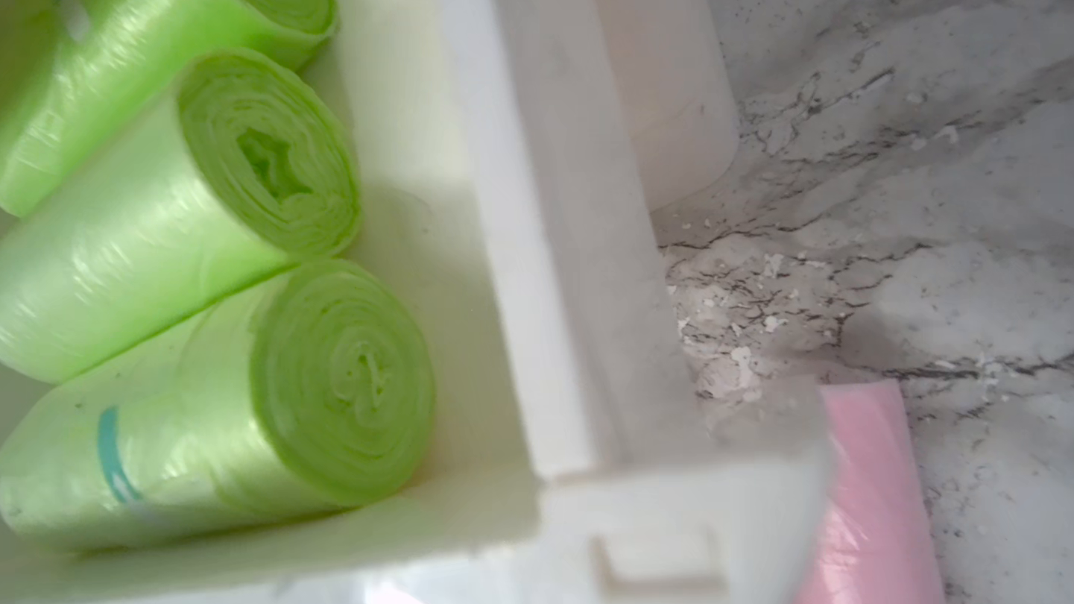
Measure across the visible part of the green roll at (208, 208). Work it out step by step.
True size ≈ 11.2 cm
Opposite edges: (25, 374), (323, 105)
Apparent size = √((323 - 25)² + (374 - 105)²) = 401 px
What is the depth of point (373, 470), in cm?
10.0
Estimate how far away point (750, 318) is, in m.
0.237
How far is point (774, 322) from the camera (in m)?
0.232
